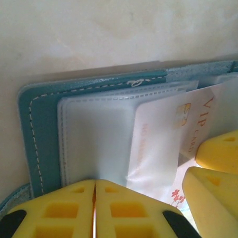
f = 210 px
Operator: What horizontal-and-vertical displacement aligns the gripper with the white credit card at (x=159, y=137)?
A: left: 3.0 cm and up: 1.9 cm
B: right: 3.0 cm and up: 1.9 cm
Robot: B
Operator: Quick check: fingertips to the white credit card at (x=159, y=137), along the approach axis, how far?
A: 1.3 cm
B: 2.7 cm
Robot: A
